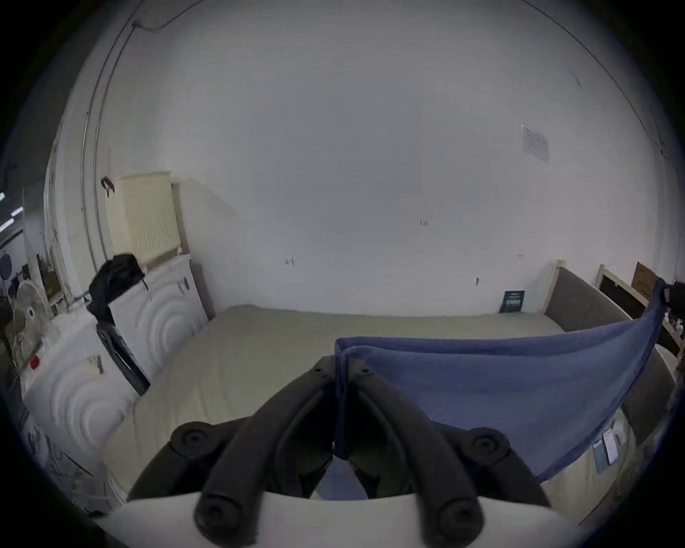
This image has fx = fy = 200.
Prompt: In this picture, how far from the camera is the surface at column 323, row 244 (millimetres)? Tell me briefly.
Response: Looking through the camera, the surface at column 323, row 244 is about 936 mm away.

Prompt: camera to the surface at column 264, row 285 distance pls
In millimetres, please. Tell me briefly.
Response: The range from the camera to the surface at column 264, row 285 is 1064 mm.

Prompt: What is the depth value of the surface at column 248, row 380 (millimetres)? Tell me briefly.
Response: Along the camera's viewing axis, the surface at column 248, row 380 is 619 mm out.

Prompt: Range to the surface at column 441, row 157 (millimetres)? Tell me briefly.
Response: The distance from the camera to the surface at column 441, row 157 is 712 mm.

